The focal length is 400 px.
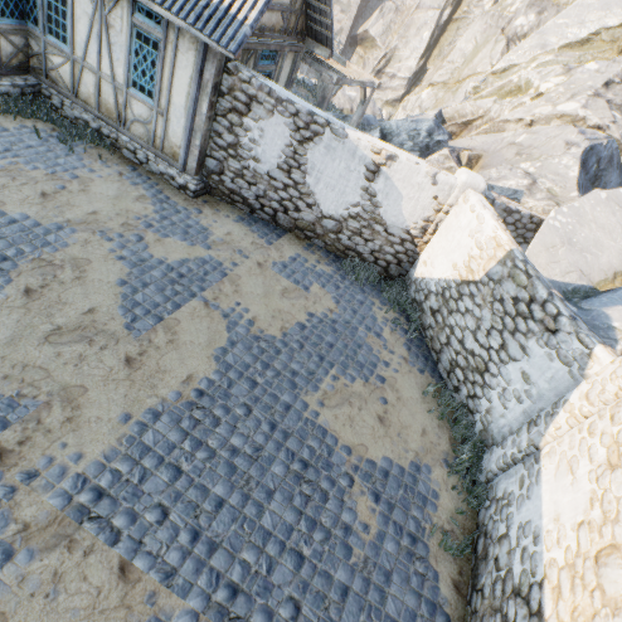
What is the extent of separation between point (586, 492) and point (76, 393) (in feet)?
22.6

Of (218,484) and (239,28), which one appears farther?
(239,28)

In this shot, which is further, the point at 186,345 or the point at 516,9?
the point at 516,9

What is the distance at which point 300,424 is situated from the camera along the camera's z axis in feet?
21.9

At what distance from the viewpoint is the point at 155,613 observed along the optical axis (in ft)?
13.7

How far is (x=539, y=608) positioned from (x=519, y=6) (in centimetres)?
3398

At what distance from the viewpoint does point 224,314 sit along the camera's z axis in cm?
788

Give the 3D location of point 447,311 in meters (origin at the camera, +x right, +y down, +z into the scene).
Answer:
(3.19, 0.05, 9.31)

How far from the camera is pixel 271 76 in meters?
11.0

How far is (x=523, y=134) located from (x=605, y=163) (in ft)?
9.86

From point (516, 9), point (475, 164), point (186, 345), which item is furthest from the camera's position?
point (516, 9)

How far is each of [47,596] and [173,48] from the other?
974 cm

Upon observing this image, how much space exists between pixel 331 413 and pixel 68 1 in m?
10.6

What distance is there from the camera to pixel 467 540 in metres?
6.07

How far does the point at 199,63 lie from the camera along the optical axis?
8.84 meters

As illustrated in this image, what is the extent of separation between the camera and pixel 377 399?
7759 mm

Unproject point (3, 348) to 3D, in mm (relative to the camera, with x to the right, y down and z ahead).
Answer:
(-4321, 546, 5746)

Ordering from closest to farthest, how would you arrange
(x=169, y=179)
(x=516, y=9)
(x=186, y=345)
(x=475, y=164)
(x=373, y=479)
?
(x=373, y=479) → (x=186, y=345) → (x=169, y=179) → (x=475, y=164) → (x=516, y=9)

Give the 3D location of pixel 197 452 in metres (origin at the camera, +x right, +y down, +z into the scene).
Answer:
(-1.62, 2.04, 5.66)

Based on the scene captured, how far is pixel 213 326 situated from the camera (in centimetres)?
754

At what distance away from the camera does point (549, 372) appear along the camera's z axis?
6726 mm

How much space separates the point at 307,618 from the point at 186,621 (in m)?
1.43

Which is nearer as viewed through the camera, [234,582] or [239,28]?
[234,582]
